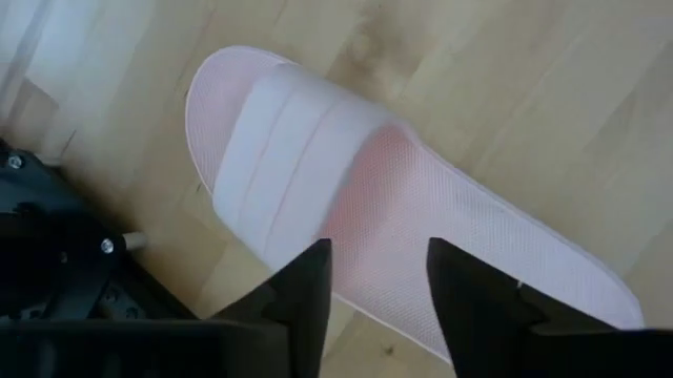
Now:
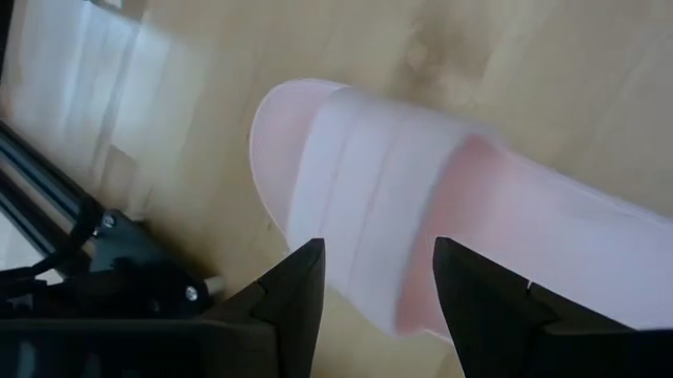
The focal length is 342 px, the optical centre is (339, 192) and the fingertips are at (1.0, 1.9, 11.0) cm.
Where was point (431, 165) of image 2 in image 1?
[352, 147]
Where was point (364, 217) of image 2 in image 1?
[288, 187]
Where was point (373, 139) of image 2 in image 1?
[302, 116]
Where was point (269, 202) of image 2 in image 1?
[200, 164]
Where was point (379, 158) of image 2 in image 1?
[307, 134]
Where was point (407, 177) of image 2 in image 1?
[330, 155]
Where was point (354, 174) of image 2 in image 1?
[284, 146]
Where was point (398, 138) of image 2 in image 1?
[327, 118]
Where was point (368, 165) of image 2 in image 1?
[297, 139]
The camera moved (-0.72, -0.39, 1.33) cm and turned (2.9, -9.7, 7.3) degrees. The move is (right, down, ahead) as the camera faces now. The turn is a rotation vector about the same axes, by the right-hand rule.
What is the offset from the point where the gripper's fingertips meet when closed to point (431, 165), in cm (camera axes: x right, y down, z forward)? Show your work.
Match in image 1: (352, 147)
Lens distortion: small
Corrected for the turn = (352, 147) rotated by (-2.9, 9.7, -7.3) degrees = (406, 159)
Shift in x = 406 - 431 = -25 px
Pixels from centre = 406 - 339 = 67 px
Depth = (focal length · move right - pixels from centre · move ahead) / shift = (342 · (-0.72) - 67 · 1.33) / (-25) = (-246.24 - 89.11) / (-25) = -335.35 / (-25) = 13.4 cm
Right of the camera = (x - centre x) · depth / focal length = (431 - 339) · 13.4 / 342 = 3.6 cm
Down from the camera = (y - centre y) · depth / focal length = (165 - 192) · 13.4 / 342 = -1.1 cm
Offset = (right, down, depth) - fingertips = (3.6, -1.1, 13.4) - (1.0, 1.9, 11.0) = (2.6, -3.0, 2.4) cm
If I closed now, would that point be between the fingertips? no
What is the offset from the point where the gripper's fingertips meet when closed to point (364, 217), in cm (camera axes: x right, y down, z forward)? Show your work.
Match in image 1: (288, 187)
Lens distortion: small
Corrected for the turn = (288, 187) rotated by (-2.9, 9.7, -7.3) degrees = (347, 207)
Shift in x = 347 - 364 = -17 px
Pixels from centre = 347 - 339 = 8 px
Depth = (focal length · move right - pixels from centre · move ahead) / shift = (342 · (-0.72) - 8 · 1.33) / (-17) = (-246.24 - 10.64) / (-17) = -256.88 / (-17) = 15.1 cm
Right of the camera = (x - centre x) · depth / focal length = (364 - 339) · 15.1 / 342 = 1.1 cm
Down from the camera = (y - centre y) · depth / focal length = (217 - 192) · 15.1 / 342 = 1.1 cm
Offset = (right, down, depth) - fingertips = (1.1, 1.1, 15.1) - (1.0, 1.9, 11.0) = (0.1, -0.8, 4.1) cm
If I closed now, would that point be between the fingertips? no
